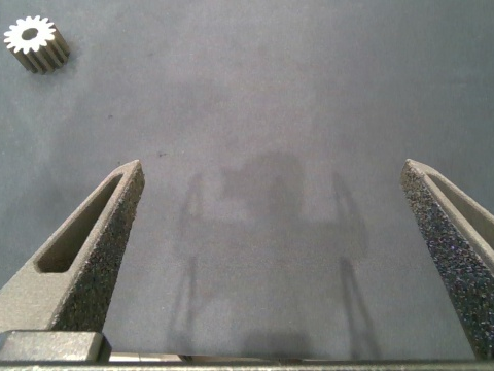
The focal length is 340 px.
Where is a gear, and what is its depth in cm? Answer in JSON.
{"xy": [38, 47], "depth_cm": 27.1}
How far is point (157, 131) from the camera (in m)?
0.265
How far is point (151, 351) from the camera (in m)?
0.204
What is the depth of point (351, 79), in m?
0.279
